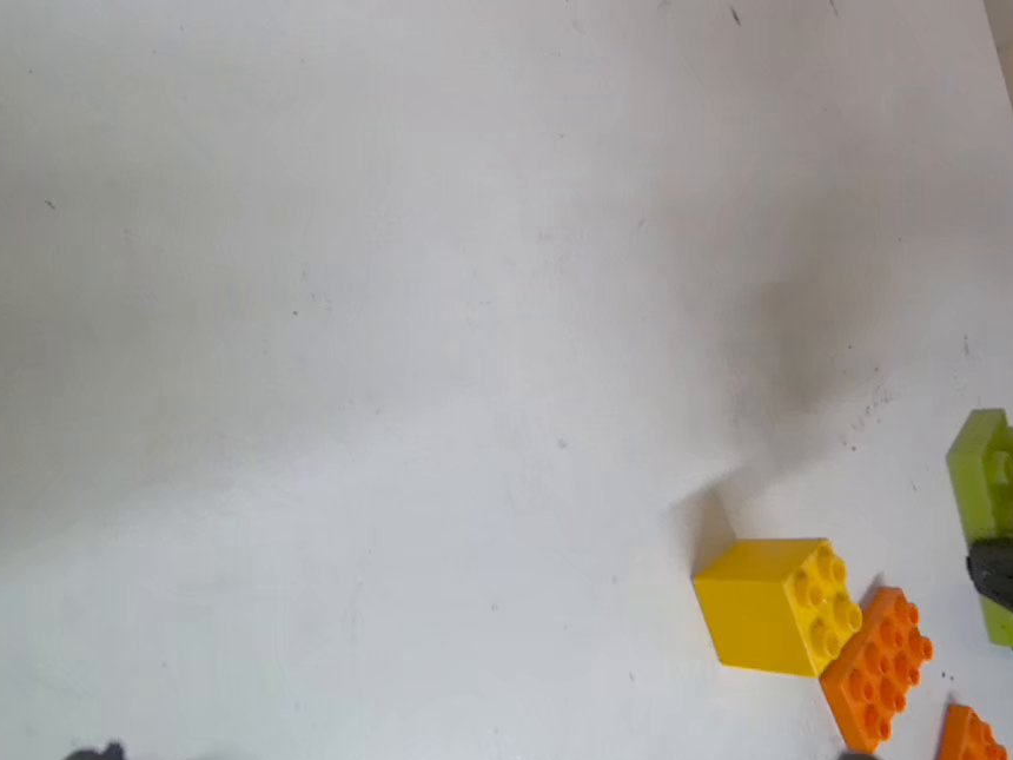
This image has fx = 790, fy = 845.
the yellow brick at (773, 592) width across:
5.4 cm
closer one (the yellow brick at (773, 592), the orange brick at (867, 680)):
The yellow brick
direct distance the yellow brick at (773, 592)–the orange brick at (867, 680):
9.0 cm
